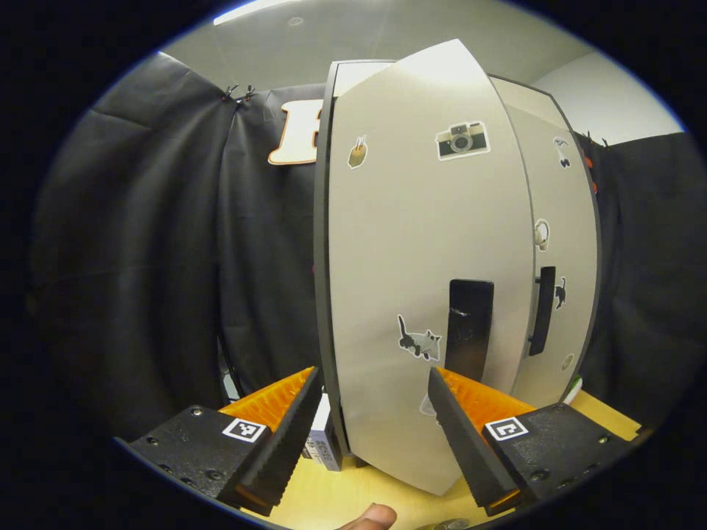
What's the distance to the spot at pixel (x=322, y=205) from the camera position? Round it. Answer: about 0.31 m
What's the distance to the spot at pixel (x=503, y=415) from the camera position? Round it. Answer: about 0.07 m
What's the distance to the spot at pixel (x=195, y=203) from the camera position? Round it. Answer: about 0.54 m
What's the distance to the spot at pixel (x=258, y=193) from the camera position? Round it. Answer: about 0.66 m
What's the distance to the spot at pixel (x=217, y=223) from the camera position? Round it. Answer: about 0.63 m
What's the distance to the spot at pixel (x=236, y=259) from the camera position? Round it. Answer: about 0.66 m
